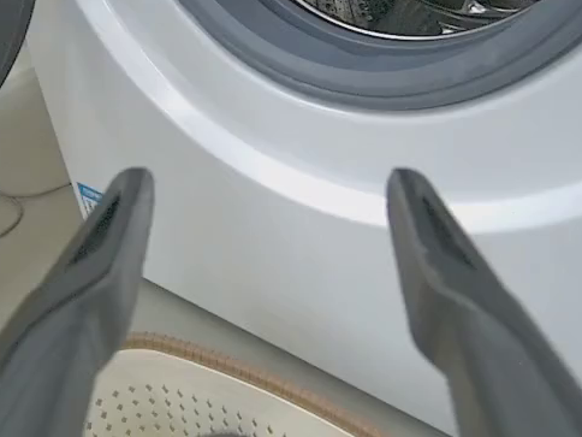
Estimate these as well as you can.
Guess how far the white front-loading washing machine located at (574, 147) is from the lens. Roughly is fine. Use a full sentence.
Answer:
The estimated depth of the white front-loading washing machine located at (574, 147) from the camera is 13 in.
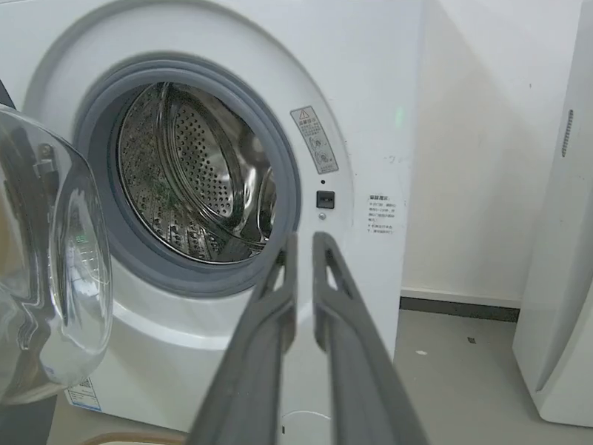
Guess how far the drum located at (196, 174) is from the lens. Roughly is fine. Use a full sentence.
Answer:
The estimated depth of the drum located at (196, 174) from the camera is 36 in.
